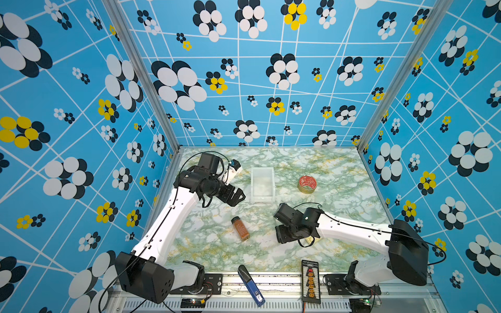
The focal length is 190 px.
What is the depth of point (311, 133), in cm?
119.5
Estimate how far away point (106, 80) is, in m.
0.693
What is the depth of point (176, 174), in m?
1.100
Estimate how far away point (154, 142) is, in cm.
104.0
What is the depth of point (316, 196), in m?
1.002
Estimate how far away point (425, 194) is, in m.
0.787
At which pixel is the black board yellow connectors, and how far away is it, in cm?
(310, 279), 74.3 cm
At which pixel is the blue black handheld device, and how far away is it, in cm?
(242, 271), 73.3 cm
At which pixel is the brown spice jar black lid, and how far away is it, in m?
(244, 235), 0.841 m
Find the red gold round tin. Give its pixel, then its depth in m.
(306, 184), 1.004 m
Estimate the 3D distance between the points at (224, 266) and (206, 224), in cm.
20.8
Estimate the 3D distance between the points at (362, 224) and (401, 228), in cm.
8.0
